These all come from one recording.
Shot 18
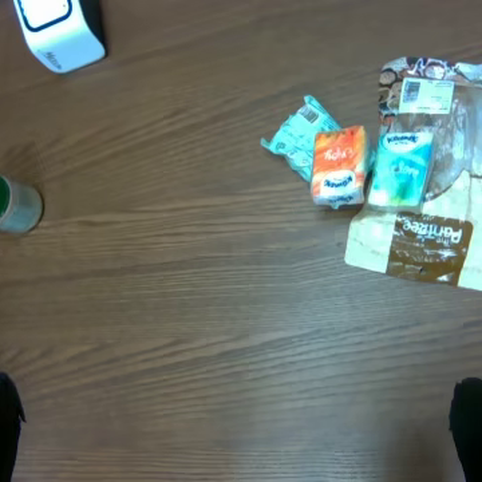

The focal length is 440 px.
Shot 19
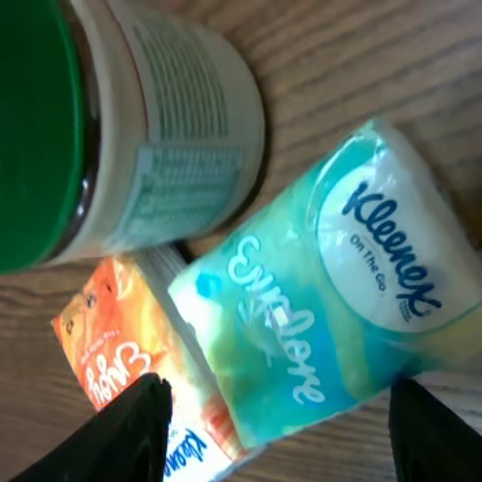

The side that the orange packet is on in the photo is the left.
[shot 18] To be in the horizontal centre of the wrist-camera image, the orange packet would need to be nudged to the left.
